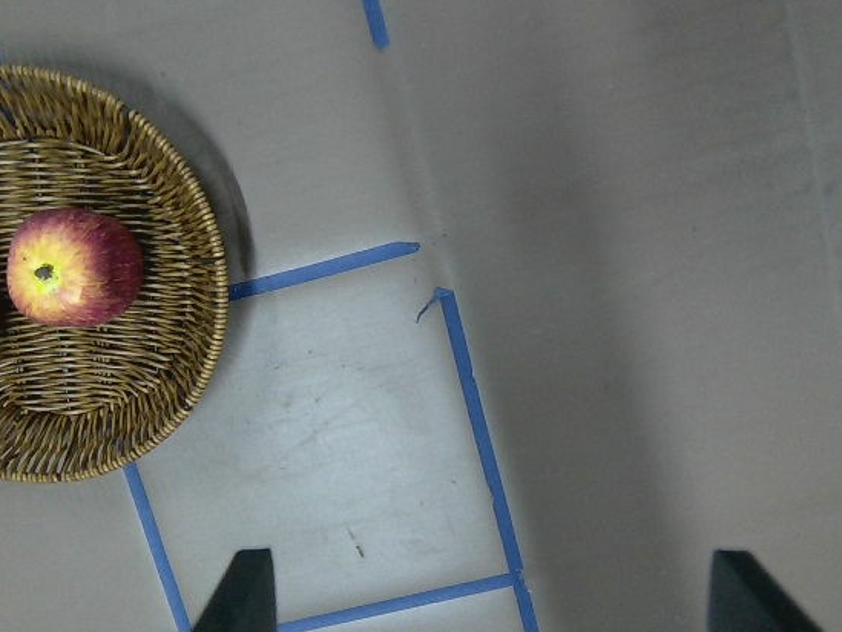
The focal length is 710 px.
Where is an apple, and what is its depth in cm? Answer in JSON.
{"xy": [74, 267], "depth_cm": 38.5}
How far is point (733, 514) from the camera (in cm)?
46.7
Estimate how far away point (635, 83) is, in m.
0.427
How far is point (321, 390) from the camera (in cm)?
46.0
